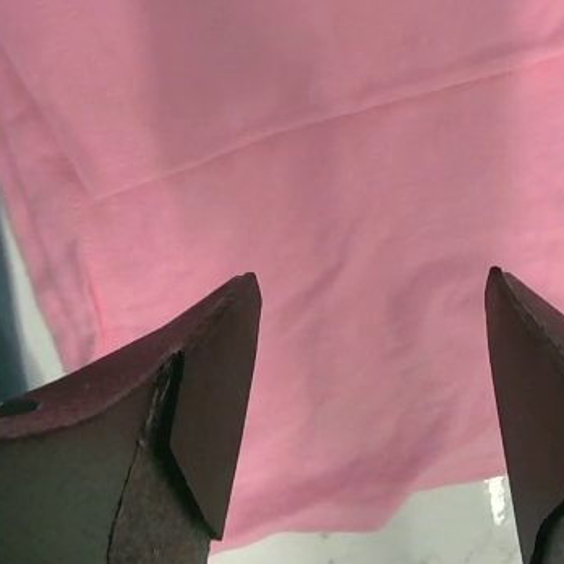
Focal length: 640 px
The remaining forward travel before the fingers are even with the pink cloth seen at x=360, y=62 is 0.08 metres.
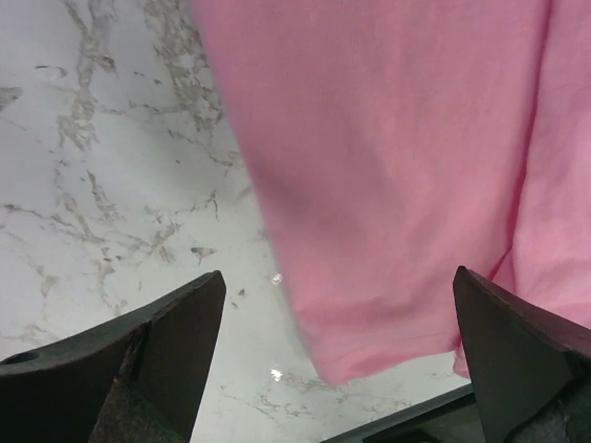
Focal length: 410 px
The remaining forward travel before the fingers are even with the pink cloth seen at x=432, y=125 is 0.06 metres.
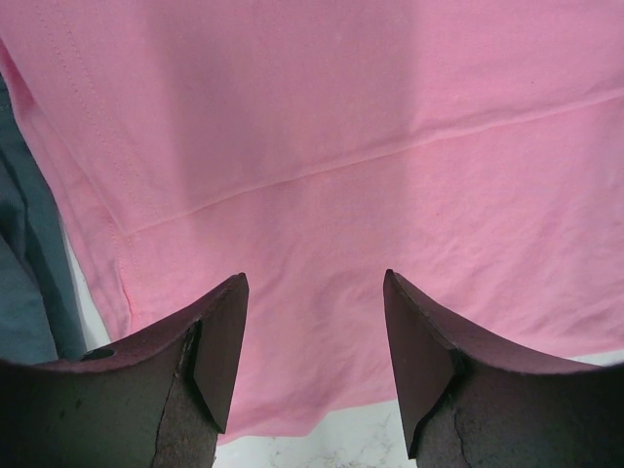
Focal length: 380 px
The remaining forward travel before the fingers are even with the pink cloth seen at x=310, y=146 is 0.08 metres.
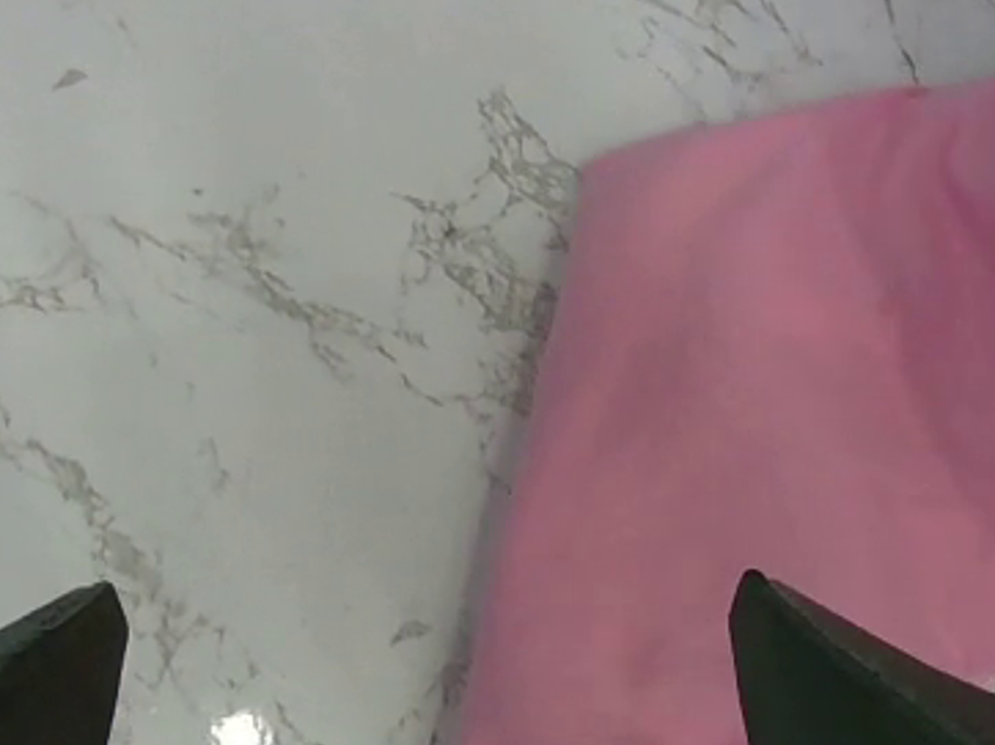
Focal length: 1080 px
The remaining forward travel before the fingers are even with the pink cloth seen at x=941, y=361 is 0.18 metres.
